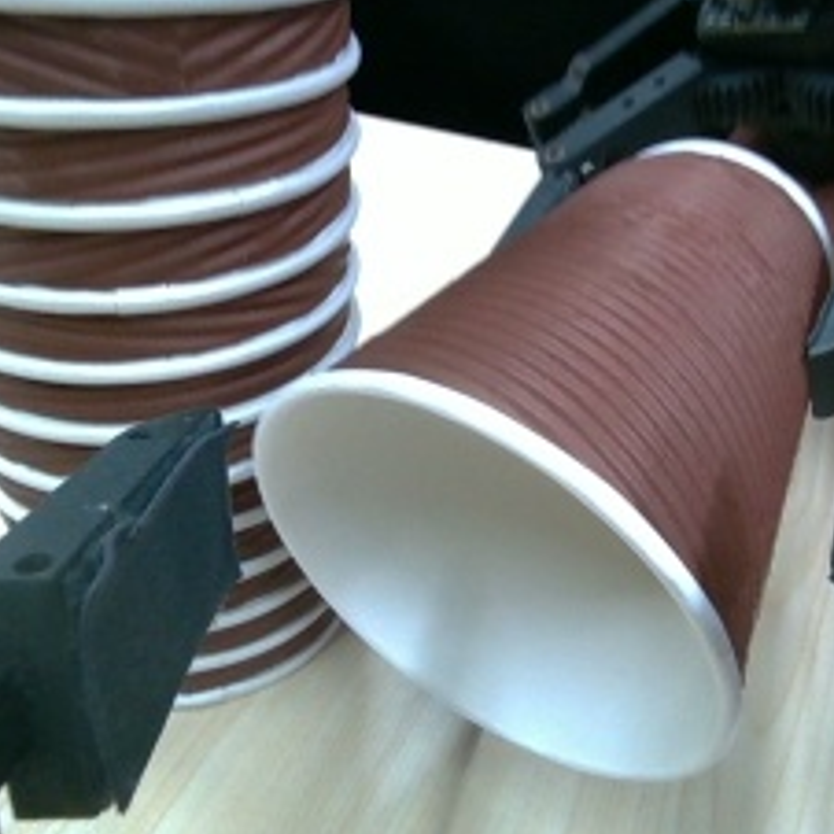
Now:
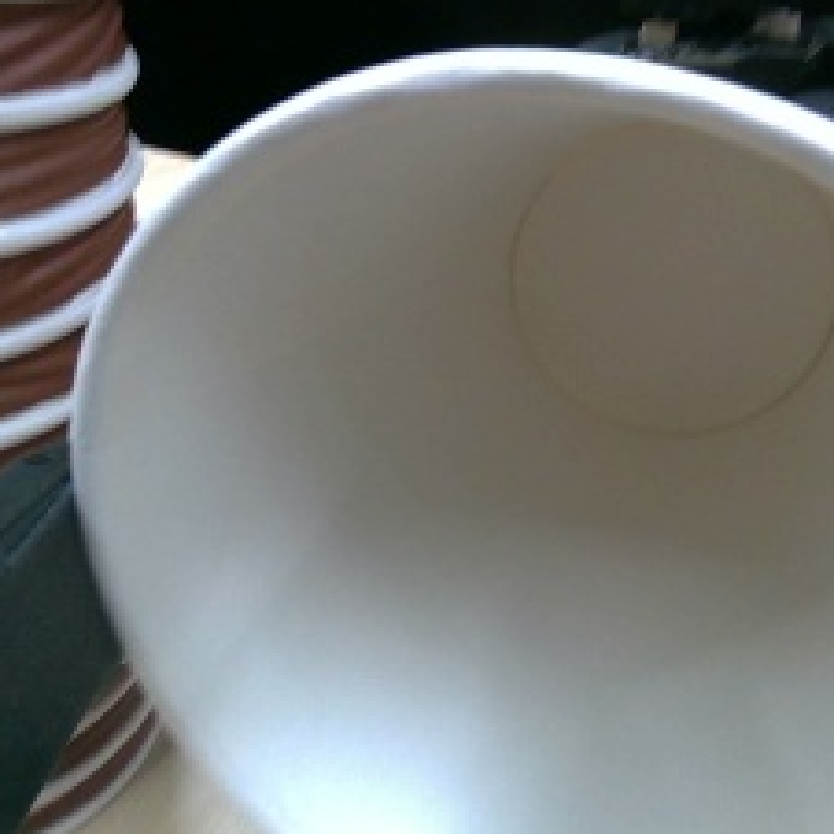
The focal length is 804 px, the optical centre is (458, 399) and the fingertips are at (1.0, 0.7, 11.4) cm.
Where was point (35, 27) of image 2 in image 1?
[304, 24]
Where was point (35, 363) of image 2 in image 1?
[286, 290]
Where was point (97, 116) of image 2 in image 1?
[334, 93]
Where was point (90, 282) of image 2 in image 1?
[323, 227]
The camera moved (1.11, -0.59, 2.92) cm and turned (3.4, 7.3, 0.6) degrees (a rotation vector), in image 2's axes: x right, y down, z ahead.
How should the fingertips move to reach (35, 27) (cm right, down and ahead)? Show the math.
Match in image 1: (304, 24)
Lens distortion: small
Corrected for the turn = (304, 24) rotated by (-3.4, -7.3, -0.6) degrees = (196, 72)
Disparity in x = 196 − 35 = 161 px
Pixels from centre = 196 − 458 = -262 px
Depth = (focal length × move right − pixels from centre × move ahead) / disparity = (804 × 1.11 − (-262) × 2.92) / 161 = (892.44 − (-765.04)) / 161 = 1657.48 / 161 = 10.3 cm
Right of the camera = (x − centre x) × depth / focal length = (35 − 458) × 10.3 / 804 = -5.4 cm
Down from the camera = (y − centre y) × depth / focal length = (27 − 399) × 10.3 / 804 = -4.8 cm
From the fingertips = (right, down, depth) − fingertips = (-5.4, -4.8, 10.3) − (1.0, 0.7, 11.4) = (-6.4, -5.5, -1.1) cm
Is that point where the fingertips would close? no
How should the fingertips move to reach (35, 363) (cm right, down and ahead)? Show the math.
Match in image 1: (286, 290)
Lens distortion: small
Corrected for the turn = (286, 290) rotated by (-3.4, -7.3, -0.6) degrees = (176, 338)
Disparity in x = 176 − 35 = 141 px
Pixels from centre = 176 − 458 = -282 px
Depth = (focal length × move right − pixels from centre × move ahead) / disparity = (804 × 1.11 − (-282) × 2.92) / 141 = (892.44 − (-823.44)) / 141 = 1715.88 / 141 = 12.2 cm
Right of the camera = (x − centre x) × depth / focal length = (35 − 458) × 12.2 / 804 = -6.4 cm
Down from the camera = (y − centre y) × depth / focal length = (363 − 399) × 12.2 / 804 = -0.5 cm
From the fingertips = (right, down, depth) − fingertips = (-6.4, -0.5, 12.2) − (1.0, 0.7, 11.4) = (-7.4, -1.2, 0.8) cm
Is that point where the fingertips would close? no
